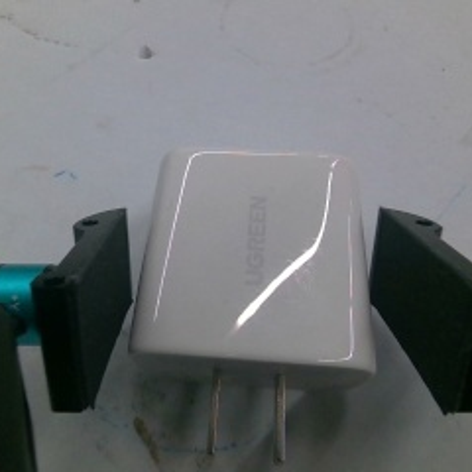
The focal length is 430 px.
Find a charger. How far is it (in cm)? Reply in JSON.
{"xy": [252, 315], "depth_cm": 7.8}
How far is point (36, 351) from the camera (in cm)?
9.2
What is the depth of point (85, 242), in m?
0.08
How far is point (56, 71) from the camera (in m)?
0.15
